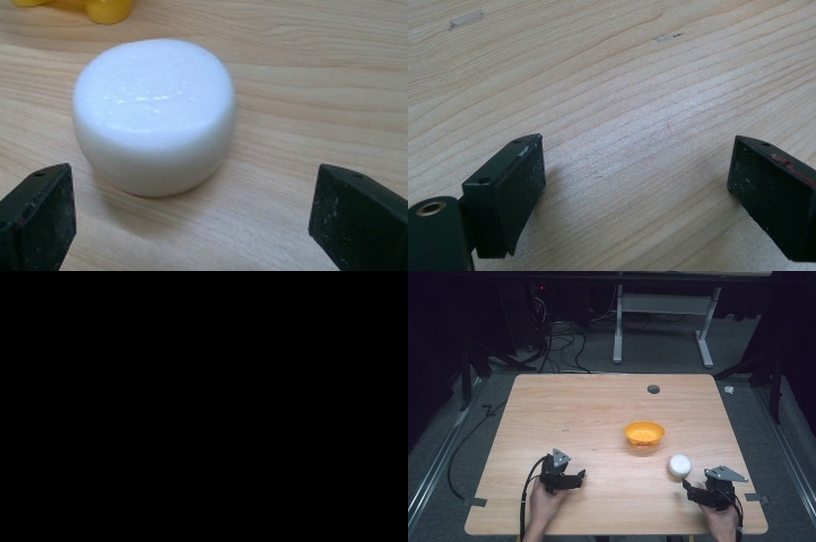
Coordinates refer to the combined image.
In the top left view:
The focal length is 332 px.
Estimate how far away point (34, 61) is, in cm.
19.1
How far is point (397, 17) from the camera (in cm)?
20.5
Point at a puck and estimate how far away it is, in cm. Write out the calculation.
Position in the image: (156, 114)
Edges: (74, 117), (233, 117)
Size in pixels = 233 - 74 = 159 px
Real size: about 5.9 cm
Distance from the camera = focal length * real size / size in pixels = 332 * 5.9 / 159 = 12.3 cm
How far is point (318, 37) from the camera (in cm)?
19.6
